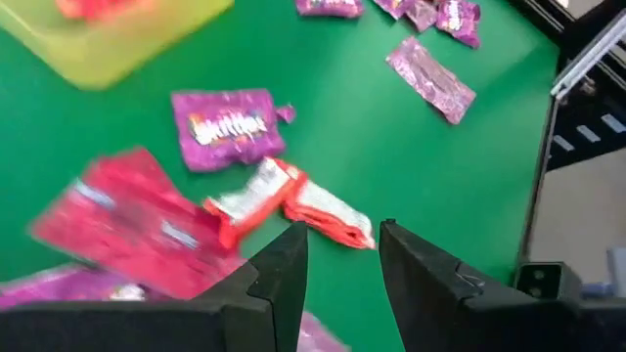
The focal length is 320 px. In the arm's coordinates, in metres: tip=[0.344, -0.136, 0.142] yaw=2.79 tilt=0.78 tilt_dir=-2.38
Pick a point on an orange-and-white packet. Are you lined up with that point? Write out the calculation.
Orange-and-white packet: at (292, 203)
Spot straight below the gripper: (251, 263)
Offset right in the image ≈ 0.028 m
Offset up in the image ≈ 0.046 m
Image right, in the arm's axes = (cos(yaw), sin(yaw)) = (cos(2.79), sin(2.79)) = (-0.939, 0.344)
Image up, in the arm's axes = (-sin(yaw), cos(yaw)) = (-0.344, -0.939)
Move = offset right * image right + offset up * image up = 0.028 * (-0.939, 0.344) + 0.046 * (-0.344, -0.939) = (-0.042, -0.034) m
Target = tip + move = (0.344, -0.136) + (-0.042, -0.034) = (0.302, -0.170) m
Length of the move = sqrt((-0.042)^2 + (-0.034)^2) = 0.054 m
Lined up (within 0.02 m)? 0.054 >= 0.02, so no
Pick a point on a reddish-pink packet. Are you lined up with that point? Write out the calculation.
Reddish-pink packet: at (137, 227)
Spot straight below the gripper: (251, 263)
Offset right in the image ≈ -0.077 m
Offset up in the image ≈ 0.020 m
Image right, in the arm's axes = (cos(yaw), sin(yaw)) = (cos(2.79), sin(2.79)) = (-0.939, 0.344)
Image up, in the arm's axes = (-sin(yaw), cos(yaw)) = (-0.344, -0.939)
Move = offset right * image right + offset up * image up = -0.077 * (-0.939, 0.344) + 0.020 * (-0.344, -0.939) = (0.065, -0.045) m
Target = tip + move = (0.344, -0.136) + (0.065, -0.045) = (0.409, -0.181) m
Length of the move = sqrt(0.065^2 + (-0.045)^2) = 0.079 m
Lined up (within 0.02 m)? 0.079 >= 0.02, so no
